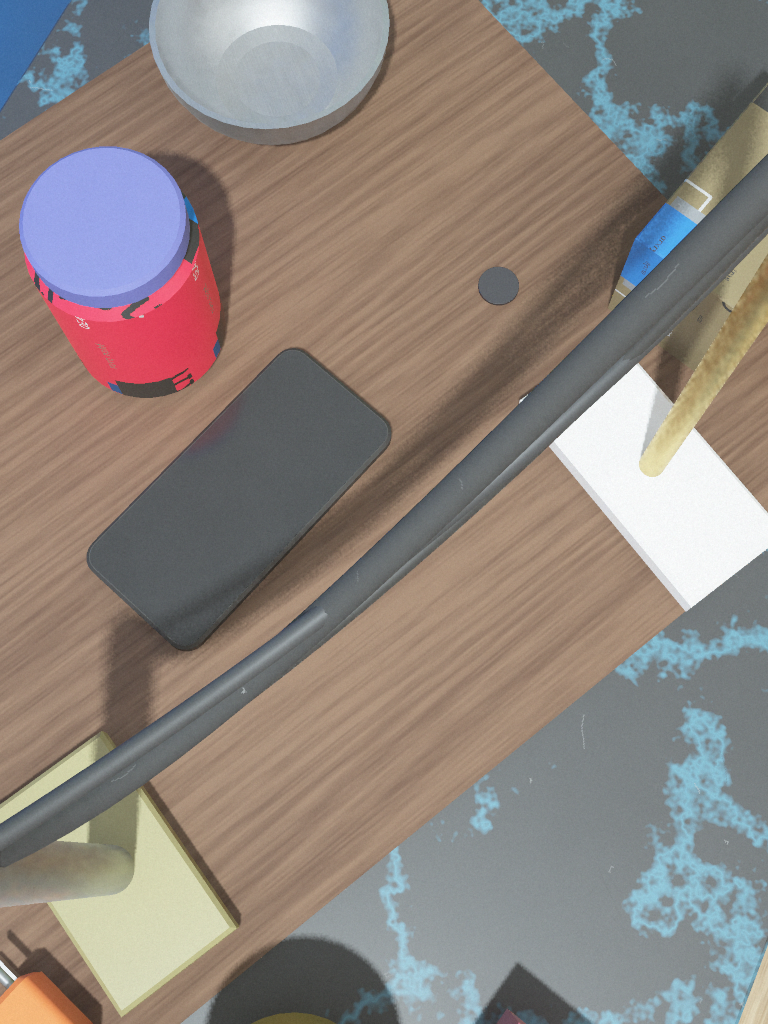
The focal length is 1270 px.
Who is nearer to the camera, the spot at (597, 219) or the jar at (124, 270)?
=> jar at (124, 270)
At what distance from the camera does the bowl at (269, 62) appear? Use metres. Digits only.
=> 0.661
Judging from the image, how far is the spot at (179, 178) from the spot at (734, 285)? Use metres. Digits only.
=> 0.284
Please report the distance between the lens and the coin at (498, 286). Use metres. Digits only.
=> 0.628
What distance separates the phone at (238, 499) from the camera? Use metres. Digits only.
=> 0.593
